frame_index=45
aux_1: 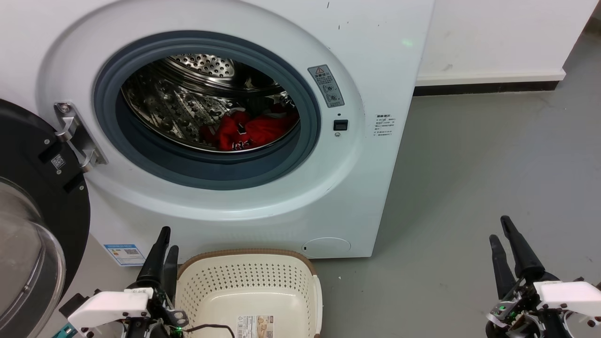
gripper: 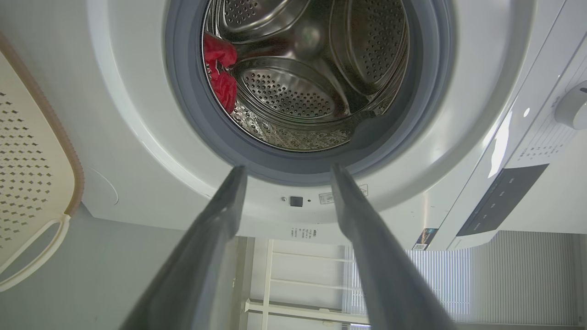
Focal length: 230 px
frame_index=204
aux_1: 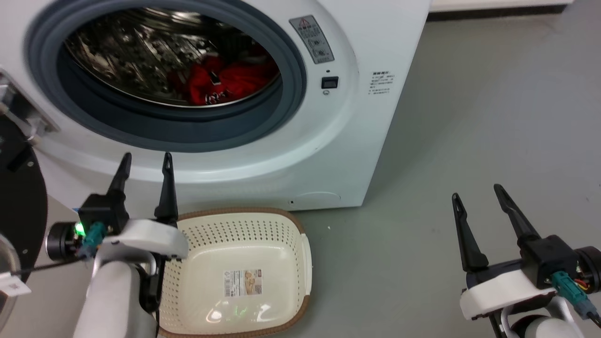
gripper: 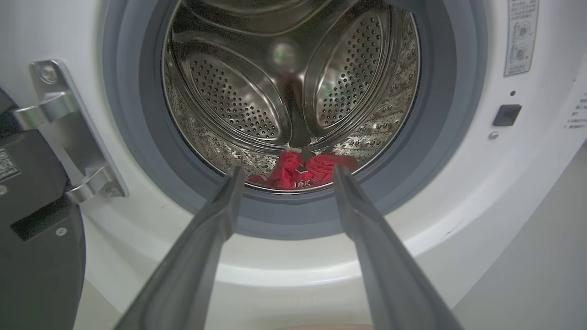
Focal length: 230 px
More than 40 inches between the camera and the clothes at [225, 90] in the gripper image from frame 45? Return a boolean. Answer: False
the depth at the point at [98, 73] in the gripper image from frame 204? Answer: 7.1 inches.
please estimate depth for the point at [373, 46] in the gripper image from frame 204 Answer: 21.4 inches.
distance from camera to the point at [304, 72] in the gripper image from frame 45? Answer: 25.7 inches.
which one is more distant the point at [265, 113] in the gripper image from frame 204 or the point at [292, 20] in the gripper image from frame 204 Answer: The point at [265, 113] in the gripper image from frame 204.
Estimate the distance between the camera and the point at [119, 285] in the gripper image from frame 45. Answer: 23.3 inches.
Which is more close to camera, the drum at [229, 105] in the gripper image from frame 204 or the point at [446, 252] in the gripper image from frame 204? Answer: The point at [446, 252] in the gripper image from frame 204.
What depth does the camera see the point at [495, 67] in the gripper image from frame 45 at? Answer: 9.6 inches.
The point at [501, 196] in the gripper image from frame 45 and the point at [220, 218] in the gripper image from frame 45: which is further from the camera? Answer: The point at [501, 196] in the gripper image from frame 45.
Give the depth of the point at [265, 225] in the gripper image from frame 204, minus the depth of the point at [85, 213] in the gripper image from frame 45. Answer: -8.0 inches.
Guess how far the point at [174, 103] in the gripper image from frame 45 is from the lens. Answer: 12.6 inches.
